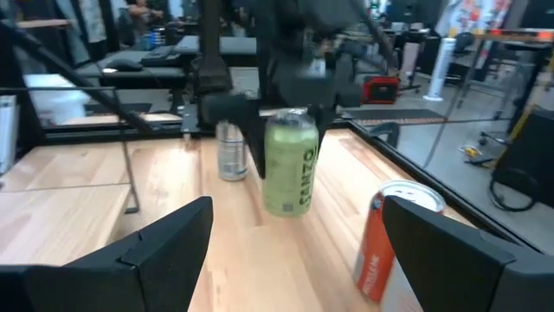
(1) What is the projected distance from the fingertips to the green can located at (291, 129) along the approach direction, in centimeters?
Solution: about 20.9 centimeters
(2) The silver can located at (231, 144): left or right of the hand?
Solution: left
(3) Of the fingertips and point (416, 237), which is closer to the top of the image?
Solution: the fingertips
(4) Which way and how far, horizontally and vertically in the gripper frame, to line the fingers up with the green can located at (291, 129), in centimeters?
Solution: 0.8 centimeters to the right and 2.5 centimeters down
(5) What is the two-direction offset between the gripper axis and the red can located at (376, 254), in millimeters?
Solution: 87 millimeters to the right and 125 millimeters down
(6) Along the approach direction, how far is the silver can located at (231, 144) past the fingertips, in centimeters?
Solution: about 34.8 centimeters
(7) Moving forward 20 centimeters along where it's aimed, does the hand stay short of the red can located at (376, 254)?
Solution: no
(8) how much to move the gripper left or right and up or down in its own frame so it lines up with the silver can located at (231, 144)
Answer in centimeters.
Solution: 8.3 centimeters to the left and 8.7 centimeters down
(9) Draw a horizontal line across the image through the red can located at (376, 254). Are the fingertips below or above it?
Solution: above
